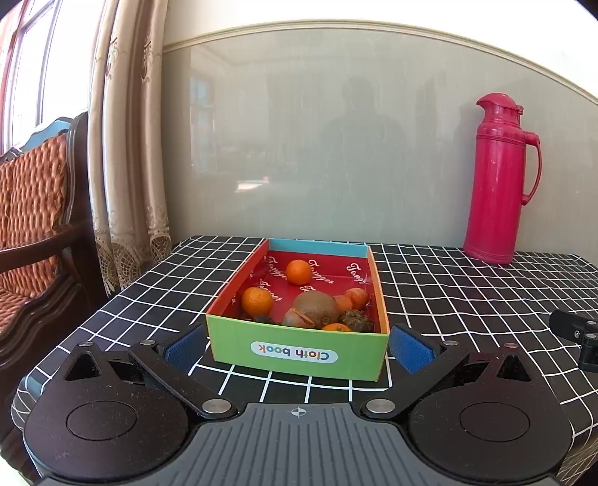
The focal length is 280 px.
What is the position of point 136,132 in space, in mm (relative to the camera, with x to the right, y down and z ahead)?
(-409, -317, 567)

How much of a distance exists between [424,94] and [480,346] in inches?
22.27

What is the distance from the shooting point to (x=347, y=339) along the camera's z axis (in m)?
0.225

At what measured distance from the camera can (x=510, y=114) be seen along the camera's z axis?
41.8cm

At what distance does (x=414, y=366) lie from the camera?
105mm

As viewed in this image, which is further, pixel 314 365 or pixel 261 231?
pixel 261 231

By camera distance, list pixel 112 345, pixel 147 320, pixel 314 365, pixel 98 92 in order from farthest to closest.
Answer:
1. pixel 98 92
2. pixel 147 320
3. pixel 112 345
4. pixel 314 365

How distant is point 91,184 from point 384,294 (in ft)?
2.273

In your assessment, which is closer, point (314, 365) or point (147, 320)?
point (314, 365)

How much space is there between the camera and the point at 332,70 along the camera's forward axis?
54.7cm

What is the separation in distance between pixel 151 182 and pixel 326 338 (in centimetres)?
60.8

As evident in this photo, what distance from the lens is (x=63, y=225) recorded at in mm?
562

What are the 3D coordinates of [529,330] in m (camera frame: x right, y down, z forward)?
(0.331, 0.103, 0.288)

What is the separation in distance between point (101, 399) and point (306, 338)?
0.191 m

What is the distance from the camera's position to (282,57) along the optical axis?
21.60 inches

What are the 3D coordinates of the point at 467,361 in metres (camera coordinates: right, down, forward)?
(0.059, 0.036, 0.080)

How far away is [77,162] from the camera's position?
0.565 meters

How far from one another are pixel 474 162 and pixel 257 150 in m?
0.542

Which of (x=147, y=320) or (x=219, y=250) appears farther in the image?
(x=219, y=250)

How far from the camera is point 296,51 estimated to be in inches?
21.19

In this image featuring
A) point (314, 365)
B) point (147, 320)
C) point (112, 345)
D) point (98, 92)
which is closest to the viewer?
point (314, 365)

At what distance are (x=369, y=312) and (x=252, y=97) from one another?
0.564 m

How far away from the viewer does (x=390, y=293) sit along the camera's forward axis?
0.412 meters
